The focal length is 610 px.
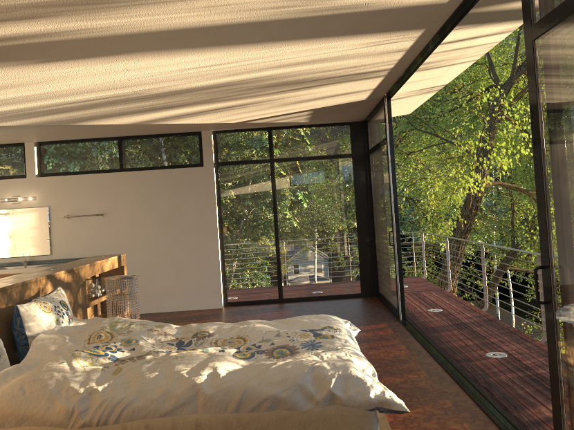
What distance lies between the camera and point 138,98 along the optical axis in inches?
167

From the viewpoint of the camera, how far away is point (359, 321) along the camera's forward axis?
692 cm

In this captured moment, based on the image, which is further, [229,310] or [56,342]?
[229,310]

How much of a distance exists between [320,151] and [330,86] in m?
3.23

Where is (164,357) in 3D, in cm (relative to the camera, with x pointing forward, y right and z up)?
(307, -60, -71)

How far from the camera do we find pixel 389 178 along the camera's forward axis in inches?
265

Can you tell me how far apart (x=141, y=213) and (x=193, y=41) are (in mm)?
5629

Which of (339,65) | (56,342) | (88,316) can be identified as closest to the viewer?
(56,342)

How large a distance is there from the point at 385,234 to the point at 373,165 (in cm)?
108

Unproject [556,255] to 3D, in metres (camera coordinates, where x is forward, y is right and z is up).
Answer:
(2.55, 1.14, -0.17)

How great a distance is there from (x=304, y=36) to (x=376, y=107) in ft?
12.8

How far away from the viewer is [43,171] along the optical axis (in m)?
8.65

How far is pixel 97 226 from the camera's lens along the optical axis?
856cm

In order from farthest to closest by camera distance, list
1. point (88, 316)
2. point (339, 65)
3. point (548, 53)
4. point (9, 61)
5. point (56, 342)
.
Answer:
point (88, 316) > point (339, 65) > point (56, 342) > point (9, 61) > point (548, 53)

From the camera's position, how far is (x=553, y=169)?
251 cm

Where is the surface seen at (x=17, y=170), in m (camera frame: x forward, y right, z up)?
(8.65, -3.77, 0.63)

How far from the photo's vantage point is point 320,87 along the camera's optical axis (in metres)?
5.34

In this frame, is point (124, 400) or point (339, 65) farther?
point (339, 65)

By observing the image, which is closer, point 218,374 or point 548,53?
point 548,53

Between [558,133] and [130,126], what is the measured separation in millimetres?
4112

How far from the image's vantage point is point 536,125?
104 inches

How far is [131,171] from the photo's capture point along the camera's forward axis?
8.55 meters

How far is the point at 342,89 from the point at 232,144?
127 inches
